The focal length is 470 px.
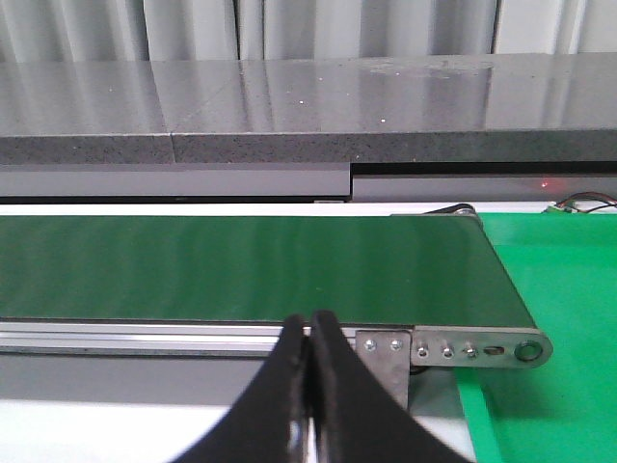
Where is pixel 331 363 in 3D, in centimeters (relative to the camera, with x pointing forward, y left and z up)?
(8.8, -0.5, -2.6)

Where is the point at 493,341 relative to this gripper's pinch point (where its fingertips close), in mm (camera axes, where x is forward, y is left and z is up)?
(165, -107, -40)

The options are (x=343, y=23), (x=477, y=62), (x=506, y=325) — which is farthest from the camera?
(x=343, y=23)

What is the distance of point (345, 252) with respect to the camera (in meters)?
0.367

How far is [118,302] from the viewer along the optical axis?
0.318 metres

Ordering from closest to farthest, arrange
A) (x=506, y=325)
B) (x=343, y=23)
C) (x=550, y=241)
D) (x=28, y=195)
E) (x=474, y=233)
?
(x=506, y=325) → (x=474, y=233) → (x=550, y=241) → (x=28, y=195) → (x=343, y=23)

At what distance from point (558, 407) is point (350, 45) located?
0.911 metres

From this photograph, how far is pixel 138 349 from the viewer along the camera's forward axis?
30.7cm

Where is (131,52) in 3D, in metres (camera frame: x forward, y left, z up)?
(1.100, 0.400, 0.385)

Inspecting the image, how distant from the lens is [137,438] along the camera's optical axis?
30.5 centimetres

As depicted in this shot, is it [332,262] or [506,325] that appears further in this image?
[332,262]

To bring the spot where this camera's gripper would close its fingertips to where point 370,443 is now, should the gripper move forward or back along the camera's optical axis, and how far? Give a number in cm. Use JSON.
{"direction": "back", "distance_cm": 5.2}

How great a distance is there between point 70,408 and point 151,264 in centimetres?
11.0

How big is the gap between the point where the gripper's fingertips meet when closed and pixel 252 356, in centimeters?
21.4

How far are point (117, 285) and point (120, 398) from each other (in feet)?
0.258

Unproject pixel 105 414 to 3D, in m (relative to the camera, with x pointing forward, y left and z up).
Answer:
(0.323, 0.135, -0.131)

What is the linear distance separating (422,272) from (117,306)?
8.27 inches

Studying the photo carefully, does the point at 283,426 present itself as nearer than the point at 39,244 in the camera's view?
Yes

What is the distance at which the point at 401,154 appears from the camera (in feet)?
1.865

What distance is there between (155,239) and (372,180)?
30.6 cm

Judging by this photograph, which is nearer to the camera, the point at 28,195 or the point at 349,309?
the point at 349,309

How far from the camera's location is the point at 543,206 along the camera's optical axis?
1.920 ft

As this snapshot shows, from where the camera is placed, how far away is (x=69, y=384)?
13.71 inches

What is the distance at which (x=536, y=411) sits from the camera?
309mm

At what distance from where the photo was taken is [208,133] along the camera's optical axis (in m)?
0.572

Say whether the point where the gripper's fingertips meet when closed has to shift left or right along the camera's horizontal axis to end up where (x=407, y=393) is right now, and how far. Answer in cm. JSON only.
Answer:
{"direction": "right", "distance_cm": 6.2}

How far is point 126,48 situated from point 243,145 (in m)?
0.696
